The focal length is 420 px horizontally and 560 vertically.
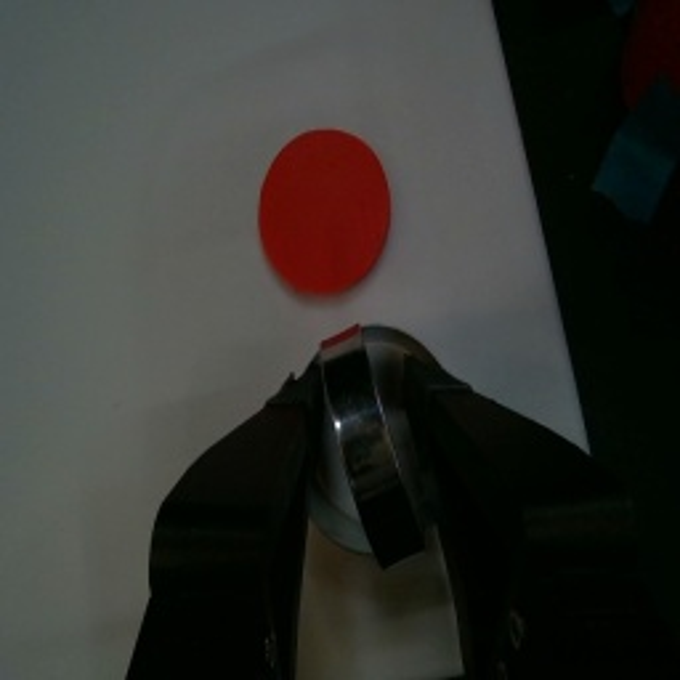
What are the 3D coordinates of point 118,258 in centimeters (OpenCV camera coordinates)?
(-8.8, -2.4, 16.5)

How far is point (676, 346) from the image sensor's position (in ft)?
0.458

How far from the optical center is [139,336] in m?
0.160

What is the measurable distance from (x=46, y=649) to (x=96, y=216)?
0.124 m

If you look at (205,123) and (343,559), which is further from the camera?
(205,123)

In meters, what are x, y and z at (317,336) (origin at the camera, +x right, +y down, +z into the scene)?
(-0.007, -0.001, 0.151)

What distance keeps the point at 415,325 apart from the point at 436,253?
2.1 cm

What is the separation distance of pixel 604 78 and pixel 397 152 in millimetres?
80

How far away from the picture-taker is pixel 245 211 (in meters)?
0.160

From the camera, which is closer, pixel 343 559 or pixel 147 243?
pixel 343 559

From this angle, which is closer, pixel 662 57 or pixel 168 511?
pixel 168 511

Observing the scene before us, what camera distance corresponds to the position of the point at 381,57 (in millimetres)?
161

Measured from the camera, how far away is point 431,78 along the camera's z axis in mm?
157

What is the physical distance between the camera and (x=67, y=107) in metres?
0.176

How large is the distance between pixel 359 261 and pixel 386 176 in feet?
0.090

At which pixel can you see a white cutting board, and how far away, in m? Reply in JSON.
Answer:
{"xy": [160, 240], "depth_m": 0.163}

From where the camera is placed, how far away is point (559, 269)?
0.483 ft

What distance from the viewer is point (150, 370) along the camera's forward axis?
0.518ft
